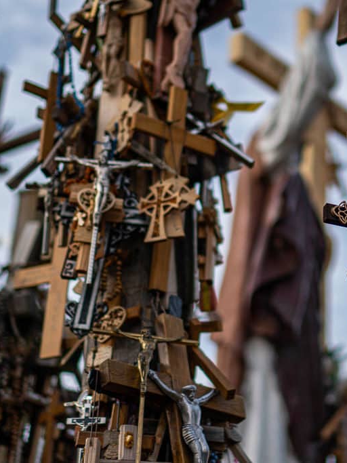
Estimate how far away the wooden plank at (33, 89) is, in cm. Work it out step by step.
Endpoints: (22, 85), (47, 94)
Actual size ≈ 13.6 cm
Size in the image = √((47 - 22)² + (94 - 85)²) = 27 px
Focal length ≈ 1000 px
Depth = focal length · actual size / size in the image = 1000 · 13.6 / 27 = 503.7 cm
